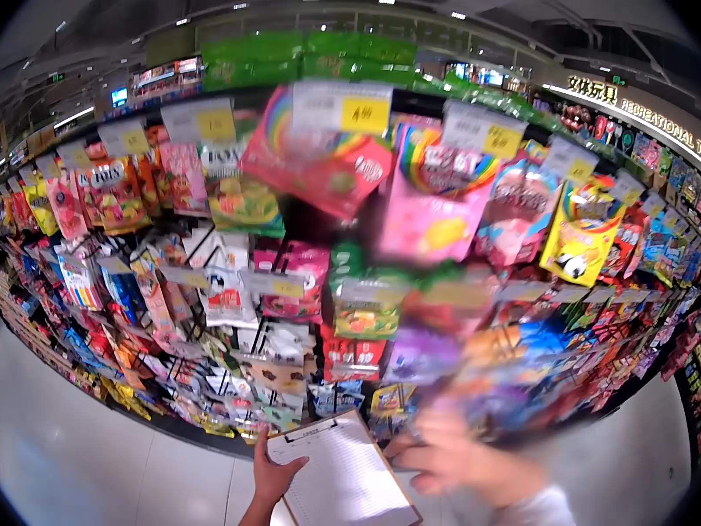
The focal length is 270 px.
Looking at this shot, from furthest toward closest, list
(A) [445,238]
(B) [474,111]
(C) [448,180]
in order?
(A) [445,238] → (C) [448,180] → (B) [474,111]

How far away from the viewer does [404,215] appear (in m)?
0.303

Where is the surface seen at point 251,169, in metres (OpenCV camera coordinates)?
(-0.113, -0.106, 0.280)

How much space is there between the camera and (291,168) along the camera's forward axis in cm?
27.4

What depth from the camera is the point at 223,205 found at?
0.319 m

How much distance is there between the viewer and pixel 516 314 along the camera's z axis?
1.633 feet

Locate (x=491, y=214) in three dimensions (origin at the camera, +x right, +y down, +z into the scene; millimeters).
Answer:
(199, -67, 341)

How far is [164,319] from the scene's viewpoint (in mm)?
424

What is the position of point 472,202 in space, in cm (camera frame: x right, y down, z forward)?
(15.0, -7.4, 30.2)

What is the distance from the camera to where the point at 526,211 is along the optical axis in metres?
0.310

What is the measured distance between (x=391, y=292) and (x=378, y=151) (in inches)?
8.20

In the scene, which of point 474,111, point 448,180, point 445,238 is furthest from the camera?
point 445,238

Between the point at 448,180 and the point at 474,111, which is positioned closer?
the point at 474,111

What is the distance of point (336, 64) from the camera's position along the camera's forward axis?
51.3cm

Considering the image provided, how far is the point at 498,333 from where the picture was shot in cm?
47.2

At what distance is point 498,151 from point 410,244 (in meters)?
0.154

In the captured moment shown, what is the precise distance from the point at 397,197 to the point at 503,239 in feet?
0.570

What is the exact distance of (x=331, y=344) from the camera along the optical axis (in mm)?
569

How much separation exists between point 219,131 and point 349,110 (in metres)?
0.118

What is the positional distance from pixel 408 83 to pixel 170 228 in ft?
2.037

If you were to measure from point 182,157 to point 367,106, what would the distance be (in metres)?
0.303
